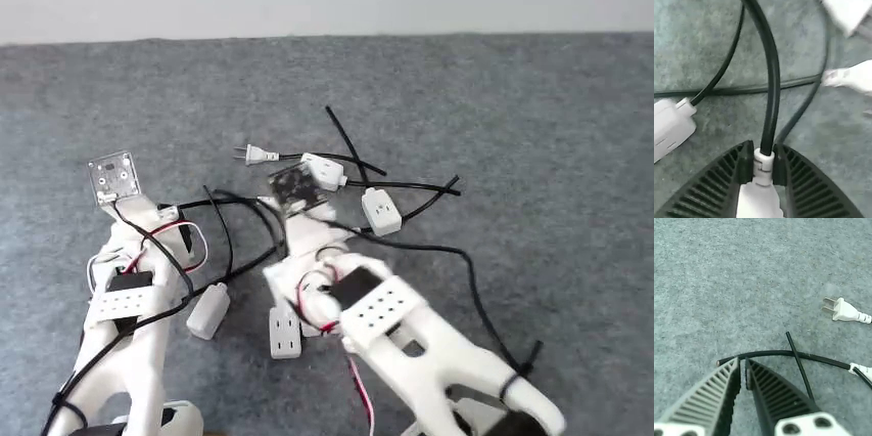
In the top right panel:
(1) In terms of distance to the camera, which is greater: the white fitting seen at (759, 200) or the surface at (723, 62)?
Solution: surface at (723, 62)
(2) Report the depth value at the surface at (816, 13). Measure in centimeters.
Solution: 17.9
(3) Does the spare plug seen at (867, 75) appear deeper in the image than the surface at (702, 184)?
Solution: yes
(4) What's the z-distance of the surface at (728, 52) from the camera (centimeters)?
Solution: 18.8
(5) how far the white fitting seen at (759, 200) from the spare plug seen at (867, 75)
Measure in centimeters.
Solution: 9.4
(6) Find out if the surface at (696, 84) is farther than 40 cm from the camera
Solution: no
